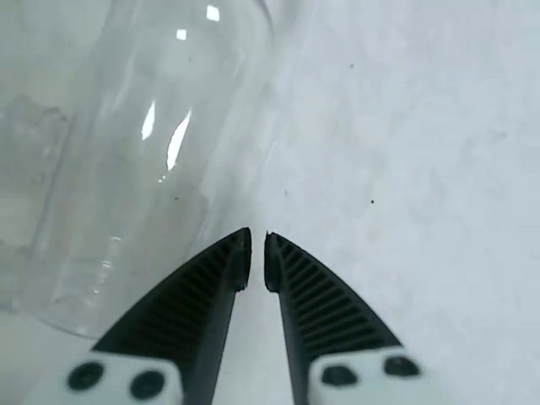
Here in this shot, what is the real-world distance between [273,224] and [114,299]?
0.07 meters

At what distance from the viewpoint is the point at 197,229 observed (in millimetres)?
138

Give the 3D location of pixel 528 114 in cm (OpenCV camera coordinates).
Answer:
(9.6, -3.4, 14.5)

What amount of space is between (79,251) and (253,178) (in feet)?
0.22

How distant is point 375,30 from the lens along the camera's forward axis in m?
0.13

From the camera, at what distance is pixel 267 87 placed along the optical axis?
5.24 inches

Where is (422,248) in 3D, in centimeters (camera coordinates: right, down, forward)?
(5.7, 1.8, 14.9)

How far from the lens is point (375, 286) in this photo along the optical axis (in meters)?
0.15

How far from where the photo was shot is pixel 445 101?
14.1 cm

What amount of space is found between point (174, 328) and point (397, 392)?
5.1 cm

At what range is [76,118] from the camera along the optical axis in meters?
0.13

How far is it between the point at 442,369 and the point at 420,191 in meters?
0.08

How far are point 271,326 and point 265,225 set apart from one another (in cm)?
4.0

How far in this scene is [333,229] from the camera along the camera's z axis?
0.471 ft

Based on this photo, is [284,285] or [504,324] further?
[504,324]

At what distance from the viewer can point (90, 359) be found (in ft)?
0.25

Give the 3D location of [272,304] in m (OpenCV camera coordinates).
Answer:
(-0.001, 0.039, 0.147)

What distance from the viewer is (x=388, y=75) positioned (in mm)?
137
